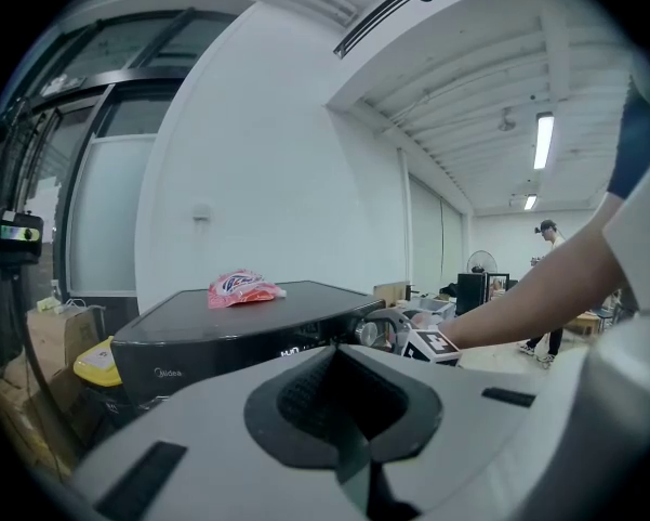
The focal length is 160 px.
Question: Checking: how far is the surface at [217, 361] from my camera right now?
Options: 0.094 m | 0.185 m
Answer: 0.185 m

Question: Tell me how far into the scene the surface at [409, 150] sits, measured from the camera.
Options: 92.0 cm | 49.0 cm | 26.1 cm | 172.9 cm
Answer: 172.9 cm

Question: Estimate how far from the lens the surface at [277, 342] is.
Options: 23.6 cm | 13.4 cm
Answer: 23.6 cm

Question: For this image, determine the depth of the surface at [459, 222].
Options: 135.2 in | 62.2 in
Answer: 135.2 in

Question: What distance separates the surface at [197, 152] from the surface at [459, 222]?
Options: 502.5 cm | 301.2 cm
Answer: 502.5 cm

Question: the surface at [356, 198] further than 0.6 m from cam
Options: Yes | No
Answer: Yes

